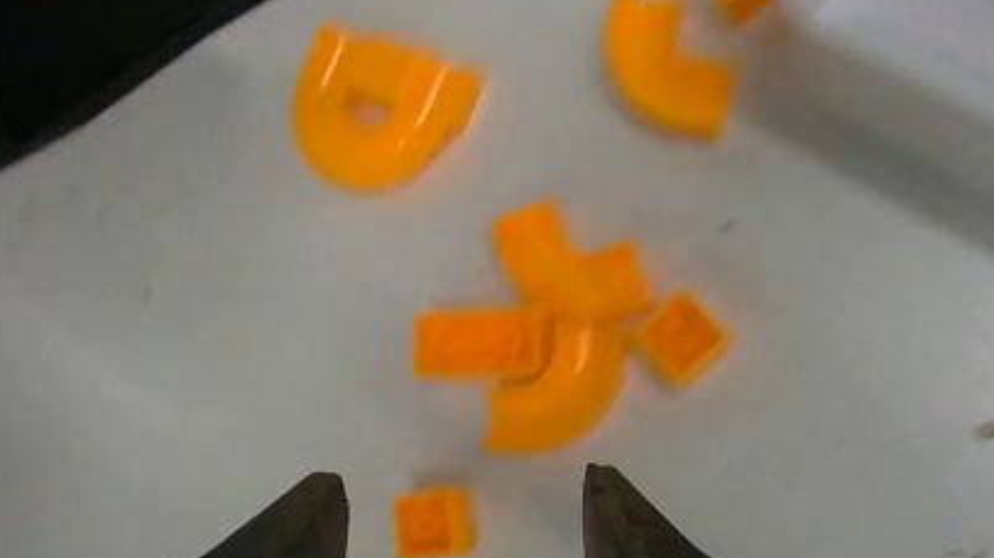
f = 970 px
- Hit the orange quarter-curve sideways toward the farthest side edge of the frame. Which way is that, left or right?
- Left
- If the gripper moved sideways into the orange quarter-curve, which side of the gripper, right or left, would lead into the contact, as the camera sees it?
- Right
